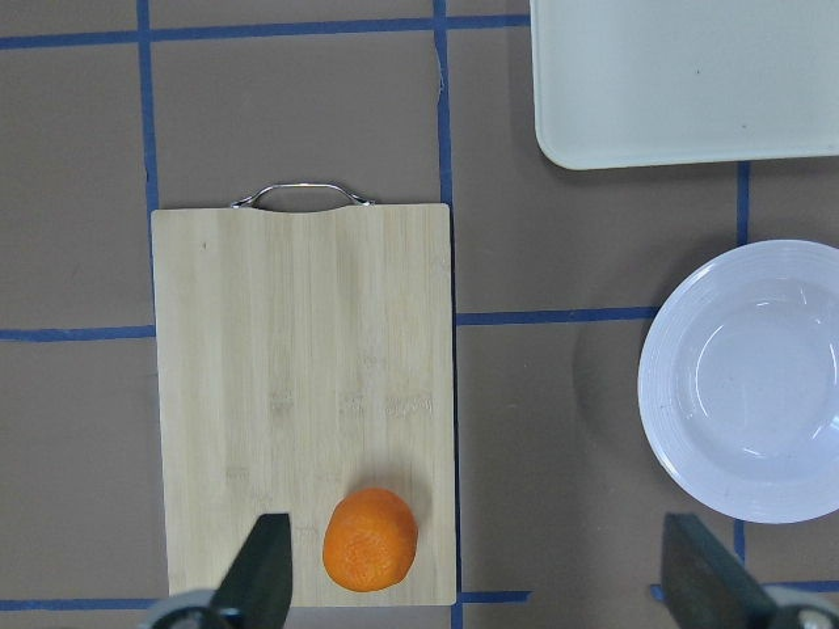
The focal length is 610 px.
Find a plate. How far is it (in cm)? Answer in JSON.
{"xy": [738, 372], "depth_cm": 50.3}
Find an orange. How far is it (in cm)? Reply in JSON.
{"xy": [371, 531], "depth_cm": 45.0}
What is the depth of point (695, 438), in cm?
49.3
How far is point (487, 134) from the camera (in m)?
0.497
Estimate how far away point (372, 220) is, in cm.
49.8
